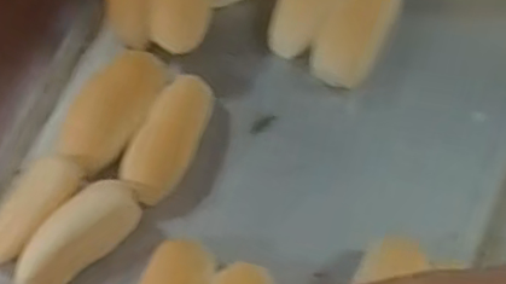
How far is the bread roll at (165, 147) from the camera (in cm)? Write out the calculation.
Edges: (208, 84), (137, 198)
True size ≈ 8.9 cm
Apparent size = √((208 − 137)² + (198 − 84)²) = 134 px
Focal length ≈ 700 px
Distance = focal length × true size ÷ apparent size = 700 × 8.9 ÷ 134 = 46.5 cm
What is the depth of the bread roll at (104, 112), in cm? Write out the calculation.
Edges: (149, 52), (75, 162)
True size ≈ 8.8 cm
Apparent size = √((149 − 75)² + (162 − 52)²) = 133 px
Distance = focal length × true size ÷ apparent size = 700 × 8.8 ÷ 133 = 46.3 cm
